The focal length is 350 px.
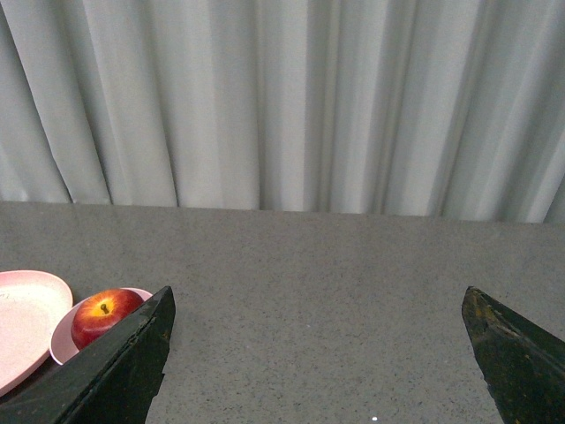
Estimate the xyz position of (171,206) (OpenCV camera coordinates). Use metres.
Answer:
(-0.241, -0.022, 0.760)

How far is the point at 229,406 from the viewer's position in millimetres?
368

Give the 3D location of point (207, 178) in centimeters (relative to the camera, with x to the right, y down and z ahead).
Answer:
(-15.5, -7.7, 72.0)

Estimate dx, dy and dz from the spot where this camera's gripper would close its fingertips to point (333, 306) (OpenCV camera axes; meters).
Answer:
(0.063, 0.105, 0.398)

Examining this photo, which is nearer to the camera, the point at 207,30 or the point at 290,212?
the point at 207,30

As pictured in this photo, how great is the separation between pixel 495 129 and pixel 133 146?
0.677m

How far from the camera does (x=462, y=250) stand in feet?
2.048

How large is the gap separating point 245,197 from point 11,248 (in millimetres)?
433

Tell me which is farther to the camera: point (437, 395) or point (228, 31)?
point (228, 31)

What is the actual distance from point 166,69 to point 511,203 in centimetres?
73.1

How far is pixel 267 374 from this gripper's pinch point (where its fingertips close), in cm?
34.2

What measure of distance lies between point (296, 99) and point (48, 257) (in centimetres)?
51.0

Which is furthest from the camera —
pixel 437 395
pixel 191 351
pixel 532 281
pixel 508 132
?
pixel 508 132

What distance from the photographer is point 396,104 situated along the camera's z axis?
0.659m

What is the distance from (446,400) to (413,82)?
0.515 m

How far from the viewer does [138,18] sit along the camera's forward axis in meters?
0.559

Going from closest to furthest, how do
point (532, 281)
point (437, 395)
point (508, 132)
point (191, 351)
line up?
point (437, 395) → point (191, 351) → point (532, 281) → point (508, 132)

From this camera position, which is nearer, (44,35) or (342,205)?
(44,35)

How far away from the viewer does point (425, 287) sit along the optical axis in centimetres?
53.4

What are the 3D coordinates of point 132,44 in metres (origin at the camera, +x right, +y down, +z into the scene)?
(-0.247, -0.282, 0.573)

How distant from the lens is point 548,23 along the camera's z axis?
538 millimetres

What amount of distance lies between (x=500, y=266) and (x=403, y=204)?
0.744ft

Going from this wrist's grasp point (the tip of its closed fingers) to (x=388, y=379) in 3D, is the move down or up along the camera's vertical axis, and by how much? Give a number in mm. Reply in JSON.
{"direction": "down", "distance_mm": 163}

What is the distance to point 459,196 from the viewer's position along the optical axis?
74.4cm

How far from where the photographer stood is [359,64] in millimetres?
604

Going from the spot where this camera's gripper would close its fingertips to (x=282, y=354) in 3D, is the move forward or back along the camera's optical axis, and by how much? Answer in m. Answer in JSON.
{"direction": "forward", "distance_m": 0.325}

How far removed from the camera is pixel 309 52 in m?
0.579
